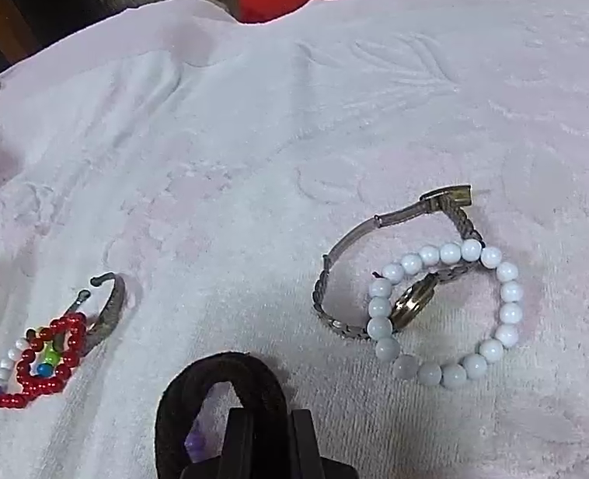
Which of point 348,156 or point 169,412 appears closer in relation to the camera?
point 169,412

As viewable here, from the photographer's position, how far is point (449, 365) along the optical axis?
0.170 meters

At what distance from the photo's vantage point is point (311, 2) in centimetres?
60.3

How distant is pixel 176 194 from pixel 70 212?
12.2cm

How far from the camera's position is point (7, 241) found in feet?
1.246

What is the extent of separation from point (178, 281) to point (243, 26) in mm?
451

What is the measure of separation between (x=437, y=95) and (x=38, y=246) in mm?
327

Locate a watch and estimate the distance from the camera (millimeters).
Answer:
[349,247], 233 millimeters

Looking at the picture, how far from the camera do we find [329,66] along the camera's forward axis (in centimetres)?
39.4

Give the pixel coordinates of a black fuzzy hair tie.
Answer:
(178, 410)

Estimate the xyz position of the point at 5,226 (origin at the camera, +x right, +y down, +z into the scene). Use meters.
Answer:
(-0.275, -0.019, 0.398)

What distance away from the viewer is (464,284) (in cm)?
19.7

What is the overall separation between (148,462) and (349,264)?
13.0 centimetres

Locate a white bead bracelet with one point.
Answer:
[450,309]

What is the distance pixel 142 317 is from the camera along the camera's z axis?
0.251 metres

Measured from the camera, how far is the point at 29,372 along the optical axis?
0.250m

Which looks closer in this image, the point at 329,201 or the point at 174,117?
the point at 329,201

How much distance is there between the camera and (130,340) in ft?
0.795

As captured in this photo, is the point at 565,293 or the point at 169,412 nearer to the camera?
the point at 169,412

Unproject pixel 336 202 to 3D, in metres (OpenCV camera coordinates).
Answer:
(0.023, -0.020, 0.257)
